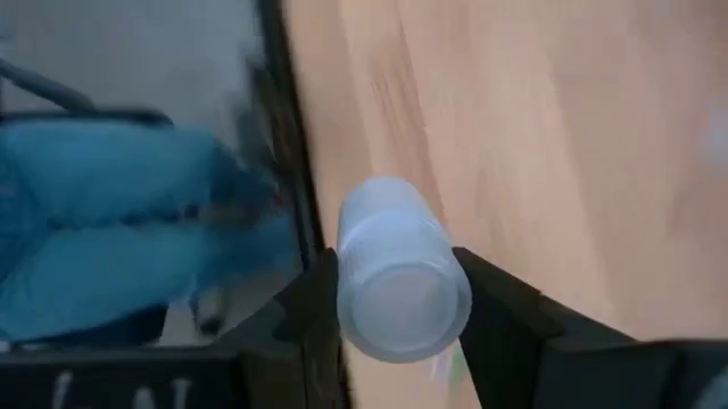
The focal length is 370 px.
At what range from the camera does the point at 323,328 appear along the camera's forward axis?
0.076 meters

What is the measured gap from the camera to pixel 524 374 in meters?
0.066

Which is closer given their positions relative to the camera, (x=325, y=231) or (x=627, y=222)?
(x=627, y=222)

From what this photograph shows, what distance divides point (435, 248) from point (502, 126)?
0.213 m

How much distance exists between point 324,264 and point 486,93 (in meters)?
0.231

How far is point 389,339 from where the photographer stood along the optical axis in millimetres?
87

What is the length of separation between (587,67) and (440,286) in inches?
9.88

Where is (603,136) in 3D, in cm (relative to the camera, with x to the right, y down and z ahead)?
(16.5, -4.6, 25.3)

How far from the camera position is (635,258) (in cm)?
24.3

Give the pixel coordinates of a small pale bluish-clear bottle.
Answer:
(397, 273)

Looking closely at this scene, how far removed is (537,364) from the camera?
62 mm

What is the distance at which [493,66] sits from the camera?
0.903 ft

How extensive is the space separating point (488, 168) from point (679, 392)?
0.245m

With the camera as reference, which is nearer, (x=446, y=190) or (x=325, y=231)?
(x=446, y=190)

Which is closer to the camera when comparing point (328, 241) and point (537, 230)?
point (537, 230)

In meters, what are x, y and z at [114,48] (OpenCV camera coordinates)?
(-0.857, -0.538, 1.268)

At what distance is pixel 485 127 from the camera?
10.77 inches

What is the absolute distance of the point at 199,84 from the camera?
1.145 meters
